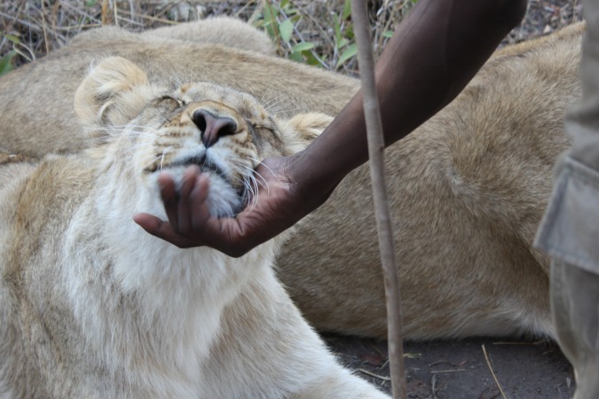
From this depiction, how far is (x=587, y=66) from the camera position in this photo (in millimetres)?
1714

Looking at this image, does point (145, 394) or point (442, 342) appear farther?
point (442, 342)

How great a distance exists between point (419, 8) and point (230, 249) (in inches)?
28.6

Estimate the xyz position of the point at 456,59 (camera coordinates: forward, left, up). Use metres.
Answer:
(2.21, -0.35, 0.31)

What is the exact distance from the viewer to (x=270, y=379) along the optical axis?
3463 mm

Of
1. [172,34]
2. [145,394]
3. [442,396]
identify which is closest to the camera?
[145,394]

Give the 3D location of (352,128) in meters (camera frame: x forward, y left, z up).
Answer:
(2.27, -0.12, 0.16)

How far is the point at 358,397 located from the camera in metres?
3.51

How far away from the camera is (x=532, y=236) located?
404cm

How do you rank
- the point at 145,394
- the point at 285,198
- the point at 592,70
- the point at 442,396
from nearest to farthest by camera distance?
the point at 592,70 < the point at 285,198 < the point at 145,394 < the point at 442,396

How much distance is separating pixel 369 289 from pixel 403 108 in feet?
6.60

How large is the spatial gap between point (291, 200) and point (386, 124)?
289mm

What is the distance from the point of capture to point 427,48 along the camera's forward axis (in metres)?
2.20

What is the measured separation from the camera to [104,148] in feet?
10.6

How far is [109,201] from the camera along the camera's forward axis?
2994 mm

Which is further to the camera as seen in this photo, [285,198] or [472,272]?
[472,272]

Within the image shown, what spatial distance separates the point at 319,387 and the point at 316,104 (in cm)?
130

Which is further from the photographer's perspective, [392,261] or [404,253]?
[404,253]

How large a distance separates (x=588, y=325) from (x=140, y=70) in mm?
2106

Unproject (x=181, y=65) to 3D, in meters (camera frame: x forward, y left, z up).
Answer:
(4.39, 0.51, 0.58)

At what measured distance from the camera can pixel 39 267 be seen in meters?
3.33

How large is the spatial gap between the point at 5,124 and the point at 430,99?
2768 mm

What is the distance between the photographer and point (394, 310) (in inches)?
69.1
